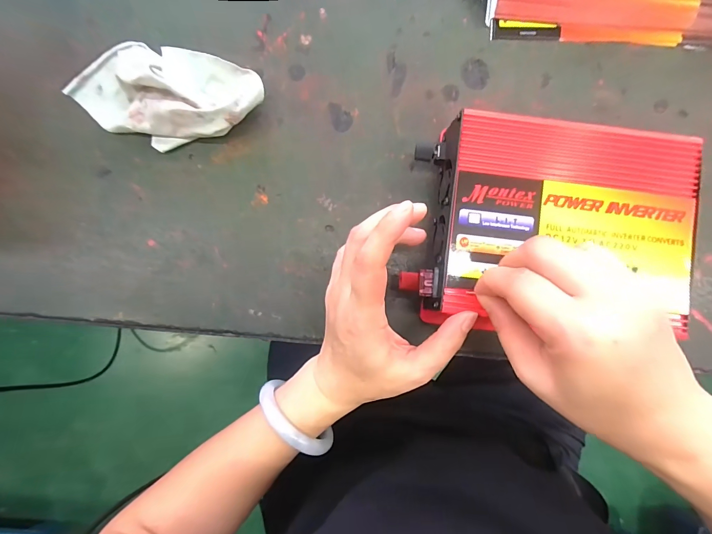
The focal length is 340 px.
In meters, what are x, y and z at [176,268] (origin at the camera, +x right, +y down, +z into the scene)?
(-0.156, 0.001, 0.297)

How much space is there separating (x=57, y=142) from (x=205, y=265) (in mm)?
161

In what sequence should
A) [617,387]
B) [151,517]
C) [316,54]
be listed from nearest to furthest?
[617,387]
[151,517]
[316,54]

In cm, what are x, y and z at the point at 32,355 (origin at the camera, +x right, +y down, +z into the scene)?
(-90.6, 24.9, 95.8)

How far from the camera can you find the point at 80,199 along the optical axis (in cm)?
29.5

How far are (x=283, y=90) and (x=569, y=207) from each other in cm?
24.8

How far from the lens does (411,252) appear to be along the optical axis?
30.4cm

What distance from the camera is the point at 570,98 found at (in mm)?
304

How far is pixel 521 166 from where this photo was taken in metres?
0.24

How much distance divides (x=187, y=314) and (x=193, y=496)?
0.454ft

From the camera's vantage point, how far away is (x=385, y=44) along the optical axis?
30.1cm

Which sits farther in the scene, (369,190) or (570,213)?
(369,190)

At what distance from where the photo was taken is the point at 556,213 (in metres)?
0.23

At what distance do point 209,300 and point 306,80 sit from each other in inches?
8.26

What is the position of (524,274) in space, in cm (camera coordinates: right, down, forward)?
(9.2, 0.4, 18.7)

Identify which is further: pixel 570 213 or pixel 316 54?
pixel 316 54

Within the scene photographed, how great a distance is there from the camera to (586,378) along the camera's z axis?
161 mm

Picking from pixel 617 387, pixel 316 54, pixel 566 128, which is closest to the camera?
pixel 617 387

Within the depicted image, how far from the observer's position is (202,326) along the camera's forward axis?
11.68 inches

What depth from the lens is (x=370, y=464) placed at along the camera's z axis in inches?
11.37

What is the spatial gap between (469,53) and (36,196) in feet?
1.32

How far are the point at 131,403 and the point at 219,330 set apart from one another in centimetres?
87.8

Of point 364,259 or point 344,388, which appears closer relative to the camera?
point 364,259
